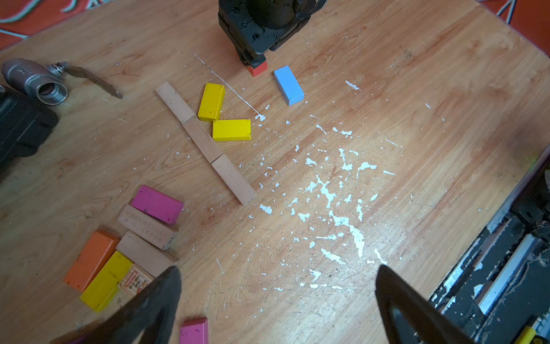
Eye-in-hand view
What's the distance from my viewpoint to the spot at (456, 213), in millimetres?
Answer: ~296 millimetres
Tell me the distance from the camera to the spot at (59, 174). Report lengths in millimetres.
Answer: ~278 millimetres
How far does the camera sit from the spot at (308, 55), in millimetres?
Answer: ~359 millimetres
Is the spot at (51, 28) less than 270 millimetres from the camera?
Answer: no
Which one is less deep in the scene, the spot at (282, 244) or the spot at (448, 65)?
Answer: the spot at (282, 244)
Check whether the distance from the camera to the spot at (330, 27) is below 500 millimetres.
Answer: yes
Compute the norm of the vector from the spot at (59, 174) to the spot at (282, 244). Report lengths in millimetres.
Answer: ~337 millimetres
